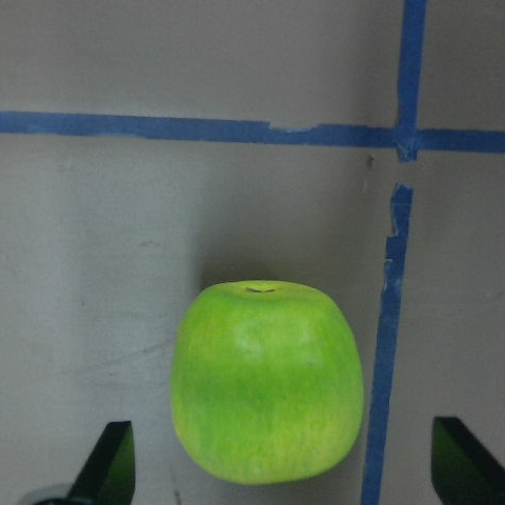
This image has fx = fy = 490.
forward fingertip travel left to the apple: 17 millimetres
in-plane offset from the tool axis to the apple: left: 4 millimetres; up: 9 millimetres
